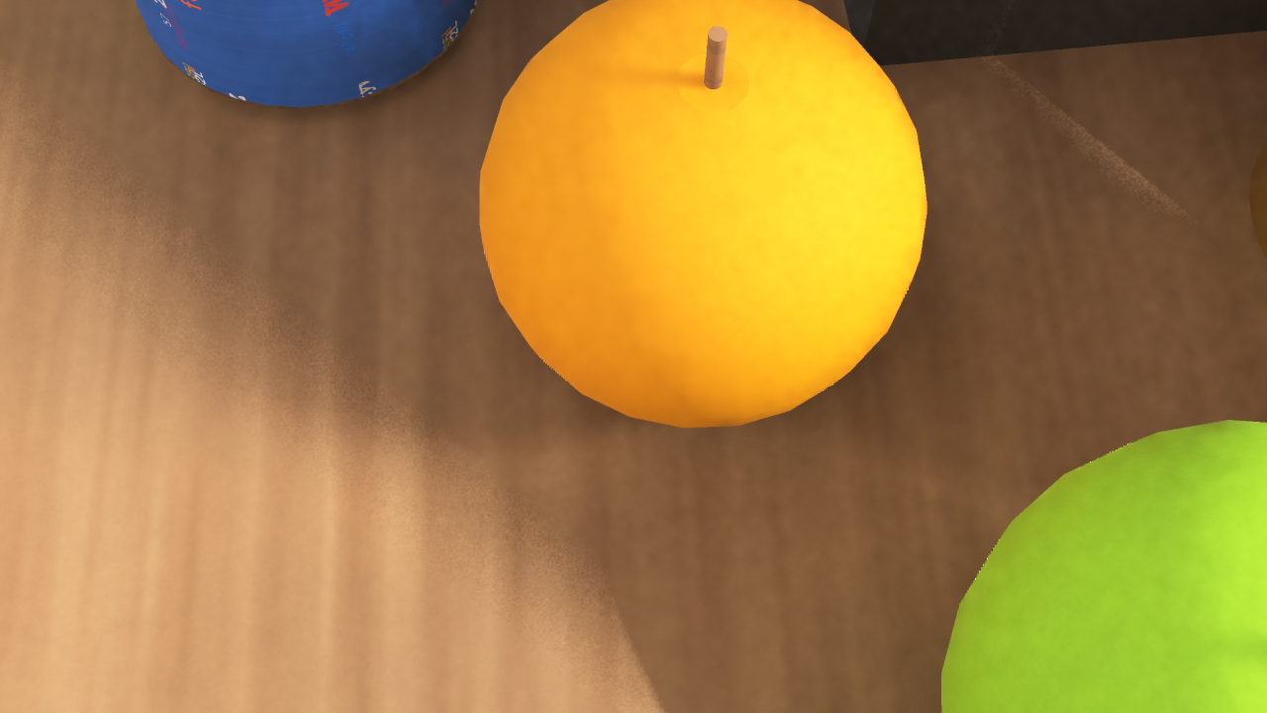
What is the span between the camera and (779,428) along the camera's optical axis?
0.799ft

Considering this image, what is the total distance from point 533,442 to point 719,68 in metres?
0.077

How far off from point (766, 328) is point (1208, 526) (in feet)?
0.203

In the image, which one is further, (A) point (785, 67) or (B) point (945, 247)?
(B) point (945, 247)

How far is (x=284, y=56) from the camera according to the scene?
25.2 centimetres

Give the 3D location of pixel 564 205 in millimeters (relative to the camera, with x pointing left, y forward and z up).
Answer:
(9, 199, 20)

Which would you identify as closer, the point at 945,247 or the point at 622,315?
the point at 622,315

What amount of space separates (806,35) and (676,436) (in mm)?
71

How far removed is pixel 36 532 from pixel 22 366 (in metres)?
0.030

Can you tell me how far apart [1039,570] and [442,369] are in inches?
4.36

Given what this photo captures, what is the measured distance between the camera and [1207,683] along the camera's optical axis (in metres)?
0.156

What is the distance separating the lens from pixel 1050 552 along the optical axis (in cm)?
17.6

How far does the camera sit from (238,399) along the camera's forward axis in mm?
245

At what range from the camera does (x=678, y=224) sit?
0.193 m

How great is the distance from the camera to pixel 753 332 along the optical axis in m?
0.199

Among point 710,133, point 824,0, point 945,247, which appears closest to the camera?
point 710,133

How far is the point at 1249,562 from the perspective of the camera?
0.161m

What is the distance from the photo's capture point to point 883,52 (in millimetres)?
273

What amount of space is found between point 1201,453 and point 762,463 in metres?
0.080

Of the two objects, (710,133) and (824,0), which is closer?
(710,133)

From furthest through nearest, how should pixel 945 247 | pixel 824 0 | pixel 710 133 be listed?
pixel 824 0
pixel 945 247
pixel 710 133

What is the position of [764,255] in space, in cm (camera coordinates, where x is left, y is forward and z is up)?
(-1.7, 19.4, 1.3)

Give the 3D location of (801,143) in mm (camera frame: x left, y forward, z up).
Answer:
(-22, 196, 28)
